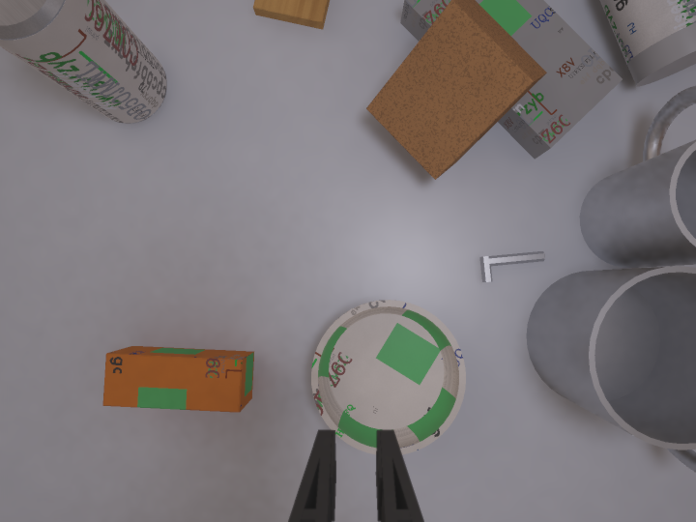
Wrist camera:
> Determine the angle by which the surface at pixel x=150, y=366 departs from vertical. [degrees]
90
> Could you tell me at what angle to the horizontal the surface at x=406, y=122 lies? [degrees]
38
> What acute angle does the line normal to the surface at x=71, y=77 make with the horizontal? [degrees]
0
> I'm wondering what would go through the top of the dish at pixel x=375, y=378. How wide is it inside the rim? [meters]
0.088
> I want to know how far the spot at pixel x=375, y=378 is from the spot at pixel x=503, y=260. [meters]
0.116
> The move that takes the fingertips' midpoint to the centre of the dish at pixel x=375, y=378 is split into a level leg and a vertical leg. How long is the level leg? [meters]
0.026
